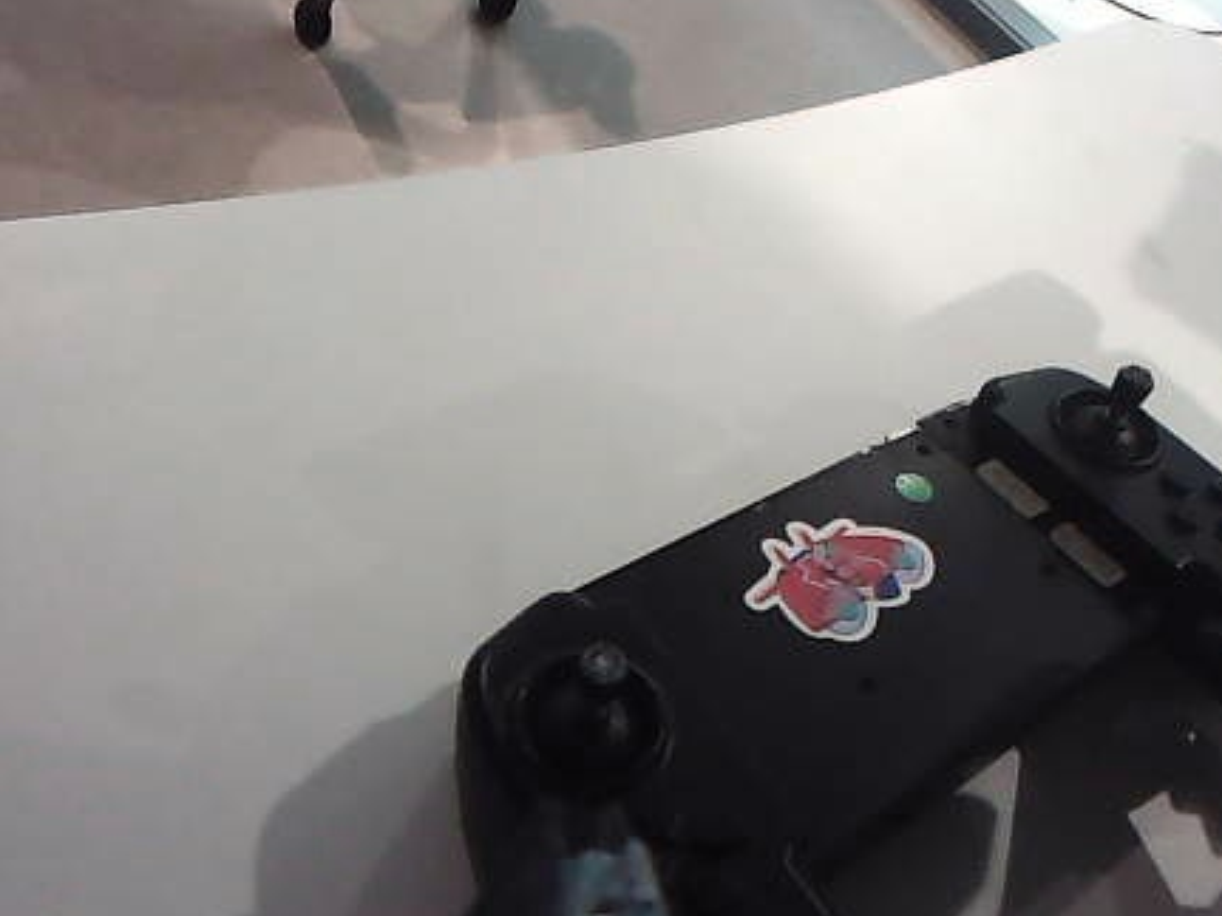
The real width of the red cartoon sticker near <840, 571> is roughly 1.4 inches.
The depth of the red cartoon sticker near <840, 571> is 12.6 inches.
